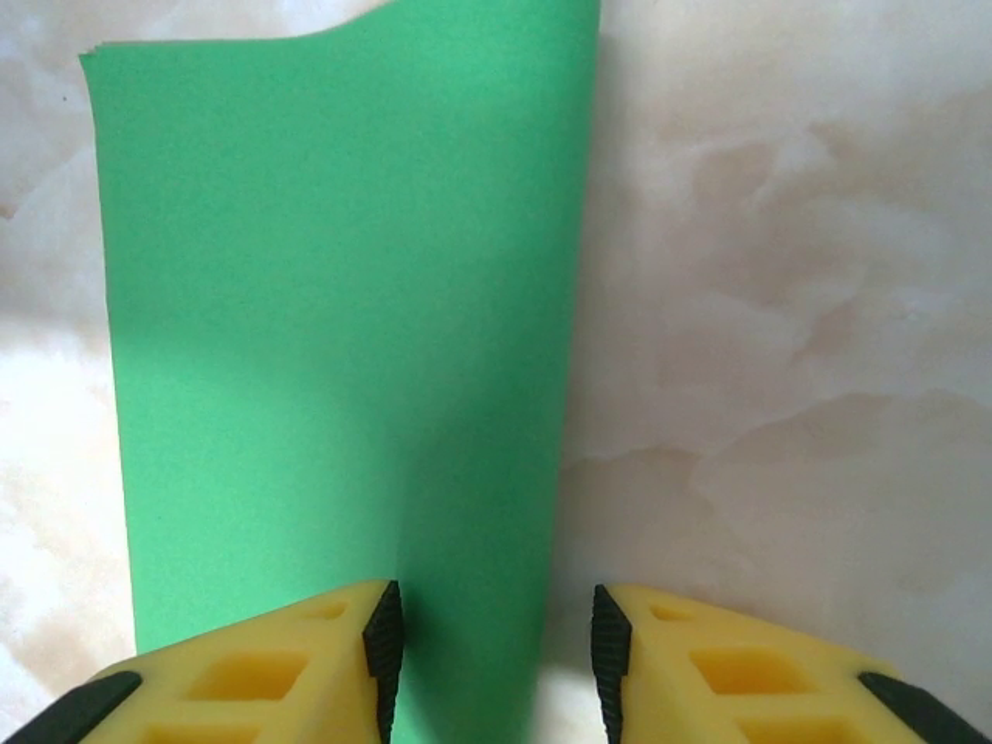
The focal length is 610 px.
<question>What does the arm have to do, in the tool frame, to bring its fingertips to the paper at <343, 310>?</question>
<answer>left: 2.5 cm; up: 4.0 cm; forward: 2.3 cm</answer>
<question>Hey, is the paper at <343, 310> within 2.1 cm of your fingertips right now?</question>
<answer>nope</answer>
